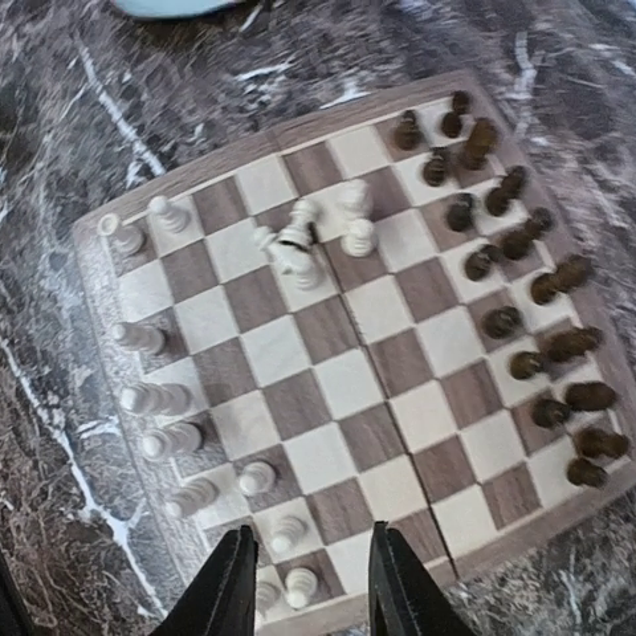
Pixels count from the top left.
Measured from the fingertips in the gripper frame, the white pawn at pixel (127, 237) lies 0.11m to the left, 0.02m up and 0.18m forward.
Compared with the fingertips, the chessboard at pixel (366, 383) sits off to the side by 0.03m to the right.
Projected onto the approach axis, the distance from the fingertips to the chessboard comes to 0.13m.
